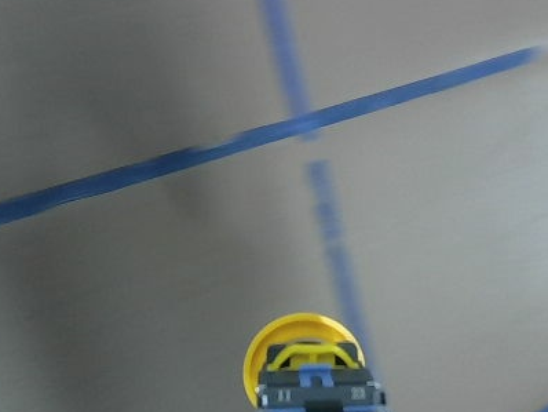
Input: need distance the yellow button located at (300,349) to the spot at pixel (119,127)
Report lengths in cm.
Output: 17.6 cm
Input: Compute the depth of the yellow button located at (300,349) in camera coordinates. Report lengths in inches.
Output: 7.6 in
